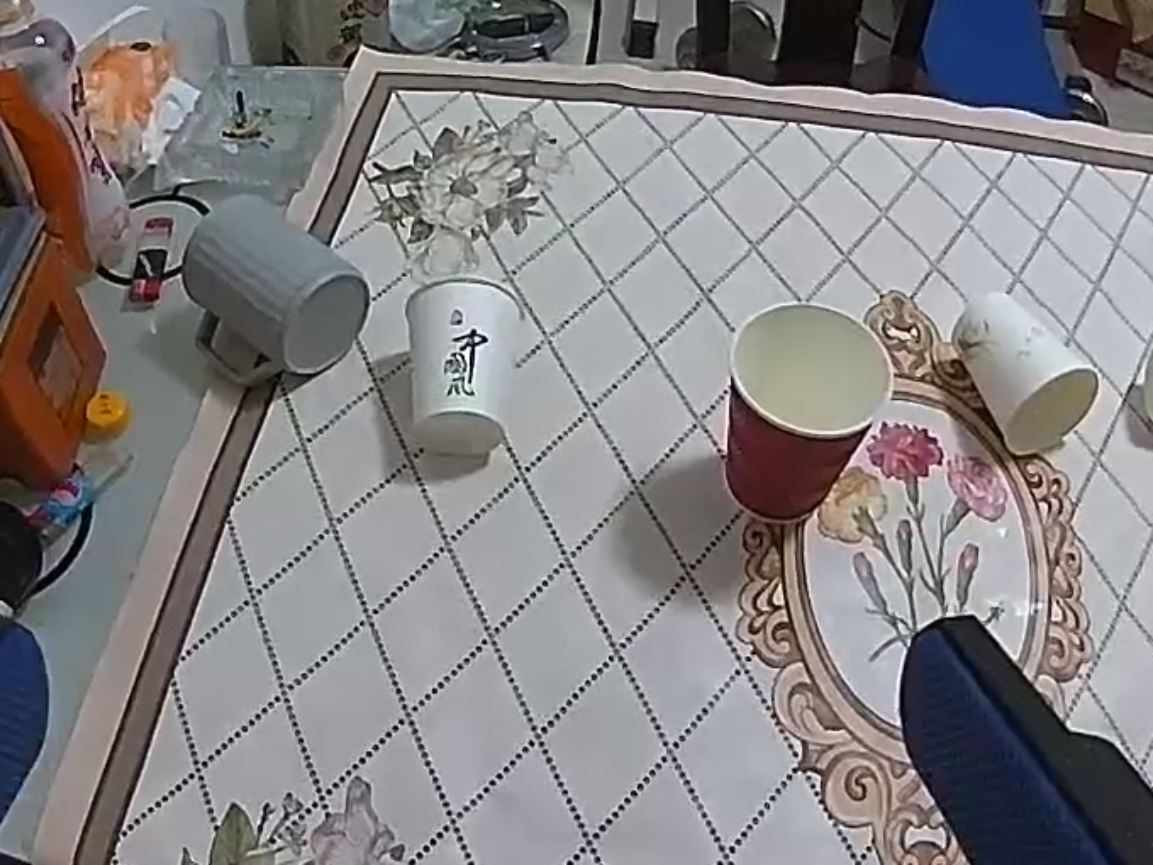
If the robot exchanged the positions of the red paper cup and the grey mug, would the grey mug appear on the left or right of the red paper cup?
right
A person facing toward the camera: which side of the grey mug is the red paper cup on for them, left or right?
left
